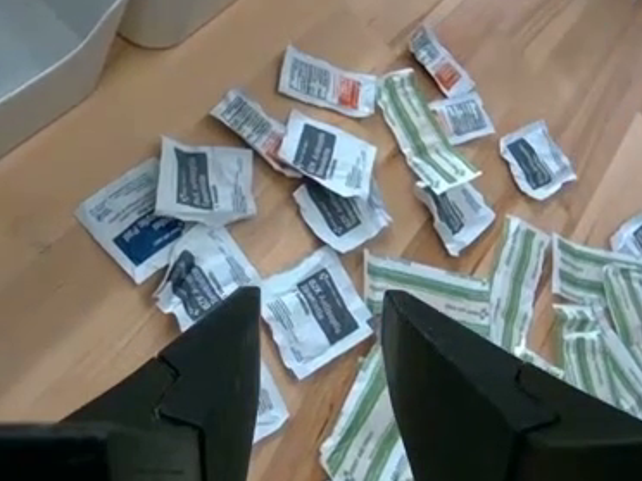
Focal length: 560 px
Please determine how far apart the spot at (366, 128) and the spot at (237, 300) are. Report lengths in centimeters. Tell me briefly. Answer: Straight line: 26.6 centimetres.
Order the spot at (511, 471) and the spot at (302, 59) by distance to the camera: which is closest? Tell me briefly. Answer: I'd say the spot at (511, 471).
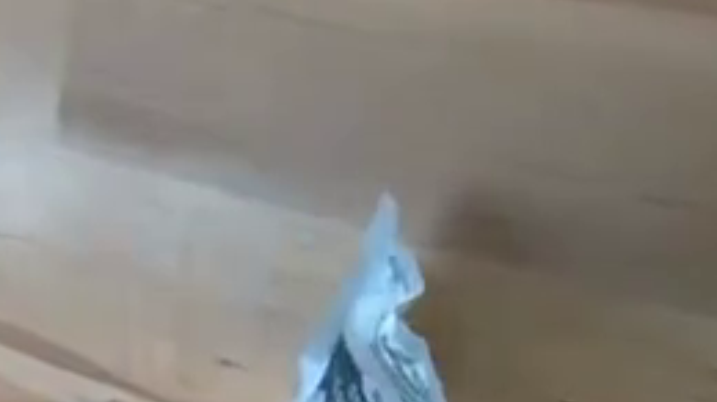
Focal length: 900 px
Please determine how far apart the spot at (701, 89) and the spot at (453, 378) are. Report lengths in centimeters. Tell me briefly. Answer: Straight line: 6.1 centimetres.
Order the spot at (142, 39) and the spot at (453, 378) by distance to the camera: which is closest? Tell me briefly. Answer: I'd say the spot at (453, 378).
